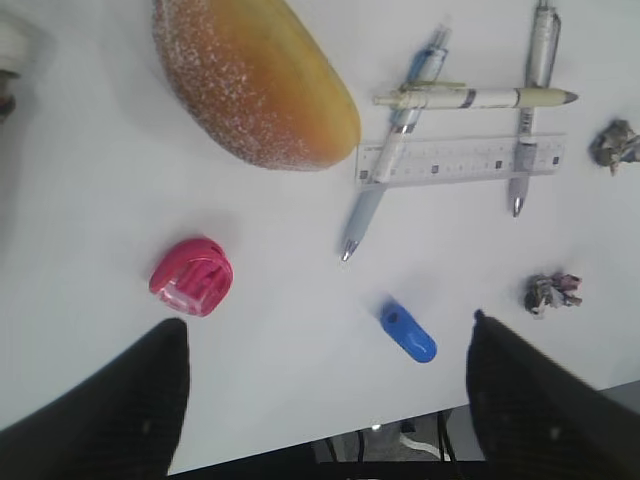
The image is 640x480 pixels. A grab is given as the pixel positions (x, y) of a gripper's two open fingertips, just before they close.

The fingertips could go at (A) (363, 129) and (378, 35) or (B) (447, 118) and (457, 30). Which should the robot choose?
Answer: B

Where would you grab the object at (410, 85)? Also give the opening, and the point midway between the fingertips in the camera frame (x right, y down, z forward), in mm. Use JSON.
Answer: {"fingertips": [[469, 121], [480, 65]], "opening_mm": 33, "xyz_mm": [93, -78, 300]}

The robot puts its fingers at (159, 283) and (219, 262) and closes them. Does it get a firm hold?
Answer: No

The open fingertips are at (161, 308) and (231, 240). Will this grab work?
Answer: Yes

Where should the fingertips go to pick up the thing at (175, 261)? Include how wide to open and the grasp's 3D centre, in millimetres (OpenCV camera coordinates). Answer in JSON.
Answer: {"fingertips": [[130, 295], [245, 252]], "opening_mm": 65, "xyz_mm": [-73, 27, 272]}

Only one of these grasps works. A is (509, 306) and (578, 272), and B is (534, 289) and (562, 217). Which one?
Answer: A

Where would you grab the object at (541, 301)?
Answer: [[501, 313], [585, 275]]

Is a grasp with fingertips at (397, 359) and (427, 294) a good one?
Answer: Yes

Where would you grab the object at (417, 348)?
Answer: [[379, 344], [420, 300]]

